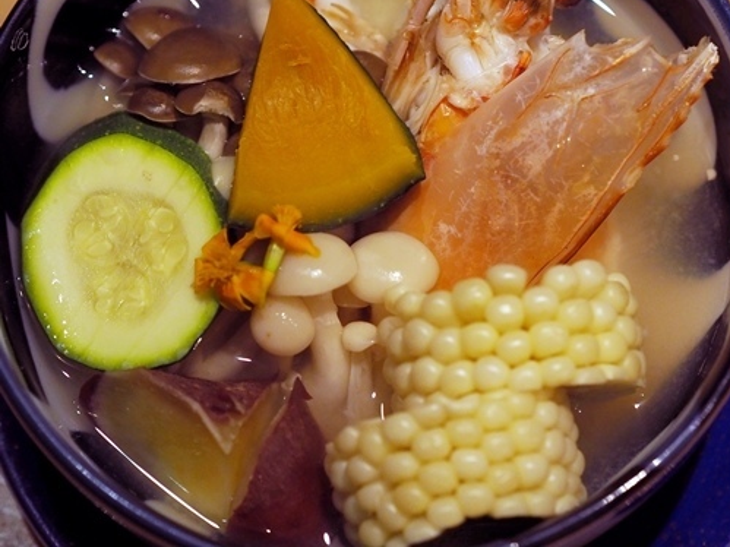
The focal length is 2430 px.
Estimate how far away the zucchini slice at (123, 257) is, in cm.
47.3
